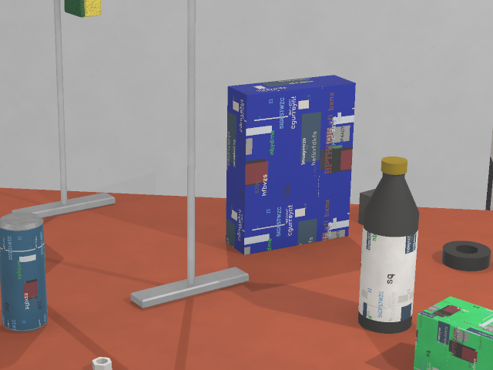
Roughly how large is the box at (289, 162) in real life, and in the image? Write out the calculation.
True span: about 23.5 cm
Edges: (289, 246), (291, 79)
Span in the image = sqrt((291 - 289)^2 + (246 - 79)^2) = 167 px
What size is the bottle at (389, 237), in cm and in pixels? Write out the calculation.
True span: about 21.2 cm
Edges: (384, 333), (394, 156)
Span in the image = sqrt((394 - 384)^2 + (333 - 156)^2) = 177 px
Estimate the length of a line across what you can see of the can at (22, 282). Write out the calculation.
True span: about 14.0 cm
Edges: (20, 212), (25, 331)
Span in the image = sqrt((25 - 20)^2 + (331 - 212)^2) = 119 px
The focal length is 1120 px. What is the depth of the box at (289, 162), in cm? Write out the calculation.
Distance from the camera = focal length * true span / span in the image = 1120 * 23.5 / 167 = 157.6 cm
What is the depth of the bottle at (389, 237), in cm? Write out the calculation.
Distance from the camera = focal length * true span / span in the image = 1120 * 21.2 / 177 = 134.1 cm
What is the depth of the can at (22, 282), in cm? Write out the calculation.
Distance from the camera = focal length * true span / span in the image = 1120 * 14.0 / 119 = 131.8 cm
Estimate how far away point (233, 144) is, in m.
1.54
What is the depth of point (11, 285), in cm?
129.7
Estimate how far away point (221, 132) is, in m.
1.95
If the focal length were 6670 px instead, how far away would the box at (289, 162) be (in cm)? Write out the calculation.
Distance from the camera = focal length * true span / span in the image = 6670 * 23.5 / 167 = 938.6 cm
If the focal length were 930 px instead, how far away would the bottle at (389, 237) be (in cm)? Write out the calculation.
Distance from the camera = focal length * true span / span in the image = 930 * 21.2 / 177 = 111.4 cm
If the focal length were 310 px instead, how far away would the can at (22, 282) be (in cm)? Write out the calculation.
Distance from the camera = focal length * true span / span in the image = 310 * 14.0 / 119 = 36.5 cm
